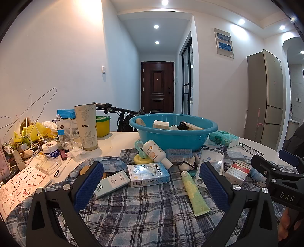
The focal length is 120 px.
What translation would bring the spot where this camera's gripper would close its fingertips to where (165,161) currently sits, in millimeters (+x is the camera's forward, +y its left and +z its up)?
(157, -36, -50)

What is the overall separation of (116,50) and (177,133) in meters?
1.861

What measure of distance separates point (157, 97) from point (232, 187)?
417.8 centimetres

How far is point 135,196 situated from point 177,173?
127mm

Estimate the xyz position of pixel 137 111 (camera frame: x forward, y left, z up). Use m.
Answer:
(3.546, 0.428, 0.530)

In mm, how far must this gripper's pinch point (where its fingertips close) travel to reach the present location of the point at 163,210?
115

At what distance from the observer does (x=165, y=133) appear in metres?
0.297

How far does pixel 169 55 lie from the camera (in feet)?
11.710

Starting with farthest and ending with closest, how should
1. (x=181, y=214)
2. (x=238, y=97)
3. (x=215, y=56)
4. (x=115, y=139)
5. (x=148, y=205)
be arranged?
1. (x=238, y=97)
2. (x=215, y=56)
3. (x=115, y=139)
4. (x=148, y=205)
5. (x=181, y=214)

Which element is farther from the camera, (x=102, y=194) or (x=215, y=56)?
(x=215, y=56)

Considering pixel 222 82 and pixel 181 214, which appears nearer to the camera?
pixel 181 214

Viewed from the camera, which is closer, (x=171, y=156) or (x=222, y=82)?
(x=171, y=156)

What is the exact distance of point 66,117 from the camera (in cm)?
34.0

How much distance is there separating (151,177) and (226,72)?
1.815 m

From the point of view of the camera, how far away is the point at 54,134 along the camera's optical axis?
387 millimetres

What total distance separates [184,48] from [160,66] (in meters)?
1.574

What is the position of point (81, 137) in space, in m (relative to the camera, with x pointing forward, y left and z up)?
(0.363, 0.253, -0.032)

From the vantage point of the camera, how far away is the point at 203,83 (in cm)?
142.3

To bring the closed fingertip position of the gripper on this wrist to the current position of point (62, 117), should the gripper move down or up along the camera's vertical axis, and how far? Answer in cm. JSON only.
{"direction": "up", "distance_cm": 7.6}

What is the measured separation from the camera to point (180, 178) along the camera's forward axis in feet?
0.838

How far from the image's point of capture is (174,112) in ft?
13.320

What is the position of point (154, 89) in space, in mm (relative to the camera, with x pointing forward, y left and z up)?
(4010, -91, 1365)

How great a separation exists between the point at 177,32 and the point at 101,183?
289.0cm

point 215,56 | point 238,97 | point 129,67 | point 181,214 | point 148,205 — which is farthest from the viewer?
point 129,67

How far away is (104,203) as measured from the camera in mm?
162

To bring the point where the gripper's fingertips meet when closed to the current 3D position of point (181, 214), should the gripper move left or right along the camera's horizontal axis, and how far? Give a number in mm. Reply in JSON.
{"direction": "right", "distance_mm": 50}

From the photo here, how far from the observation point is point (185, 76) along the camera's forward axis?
2613 millimetres
